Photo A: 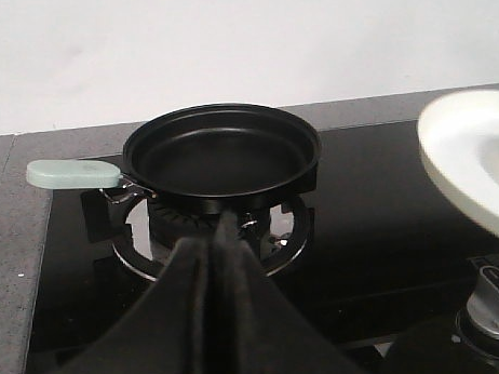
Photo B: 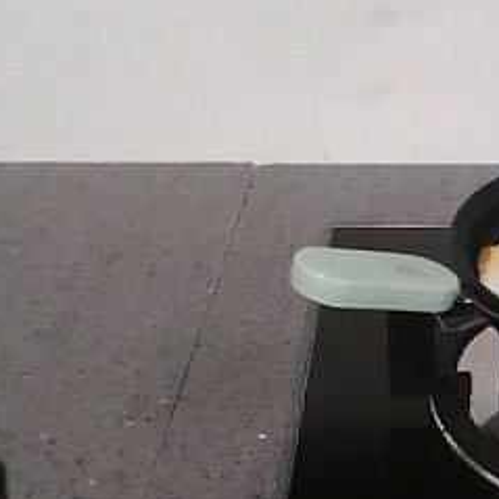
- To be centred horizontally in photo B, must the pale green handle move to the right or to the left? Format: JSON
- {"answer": "left"}
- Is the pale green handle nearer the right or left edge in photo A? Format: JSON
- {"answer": "left"}
